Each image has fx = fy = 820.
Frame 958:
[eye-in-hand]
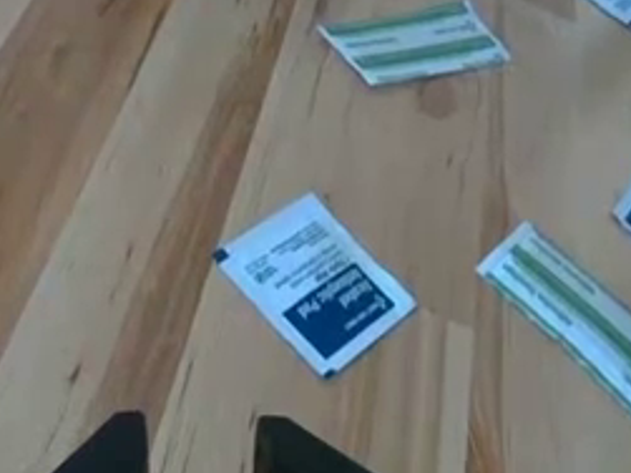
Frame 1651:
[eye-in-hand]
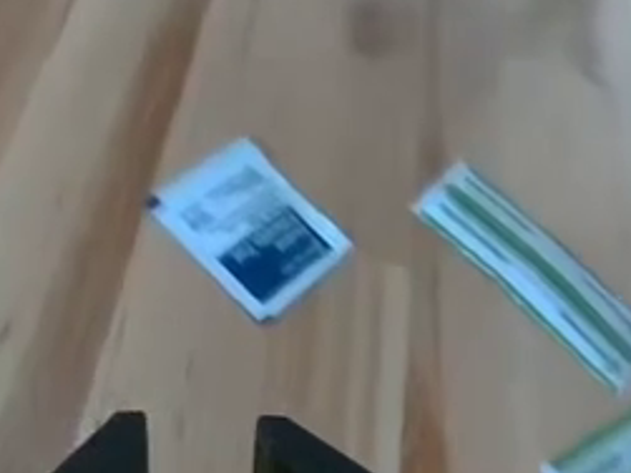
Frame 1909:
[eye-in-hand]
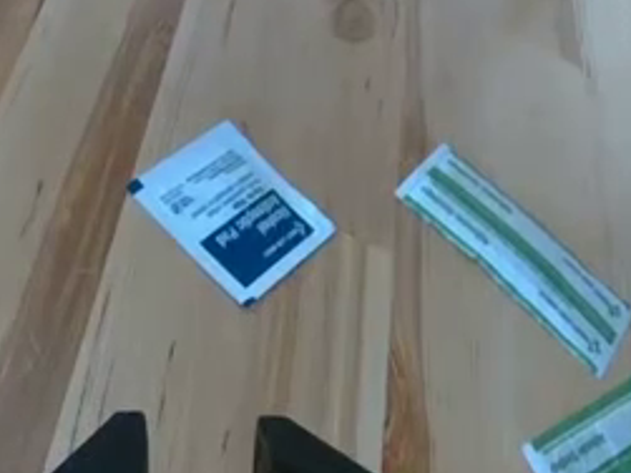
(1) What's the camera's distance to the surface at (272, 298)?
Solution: It's 23.8 cm away.
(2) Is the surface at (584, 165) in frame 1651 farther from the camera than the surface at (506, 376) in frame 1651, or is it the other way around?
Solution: I think the surface at (584, 165) in frame 1651.
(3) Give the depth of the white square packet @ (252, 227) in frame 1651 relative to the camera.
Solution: Close to 25.2 cm.
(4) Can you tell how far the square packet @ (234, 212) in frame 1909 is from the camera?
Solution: Looks like 24.9 cm.
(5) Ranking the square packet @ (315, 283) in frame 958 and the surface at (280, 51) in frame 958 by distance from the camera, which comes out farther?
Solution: The more distant is the surface at (280, 51) in frame 958.
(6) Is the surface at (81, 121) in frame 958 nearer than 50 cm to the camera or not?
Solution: Yes.
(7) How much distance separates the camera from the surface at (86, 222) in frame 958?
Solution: The camera is 23.1 cm from the surface at (86, 222) in frame 958.
